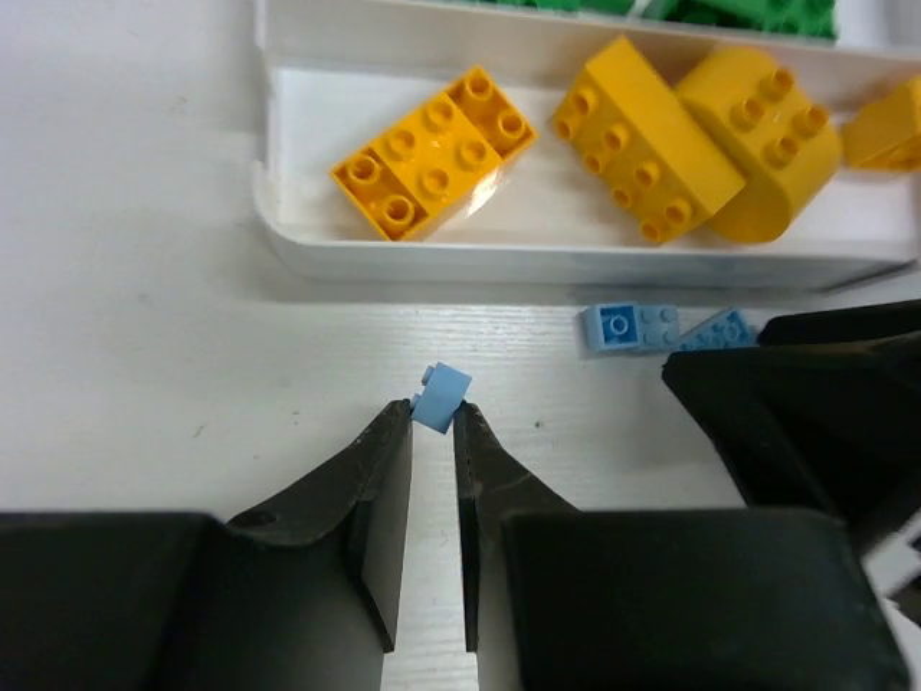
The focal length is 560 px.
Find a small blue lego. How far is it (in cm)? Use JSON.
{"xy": [446, 385], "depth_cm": 14.3}
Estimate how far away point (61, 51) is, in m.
0.180
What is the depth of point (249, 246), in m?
0.183
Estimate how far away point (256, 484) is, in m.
0.174
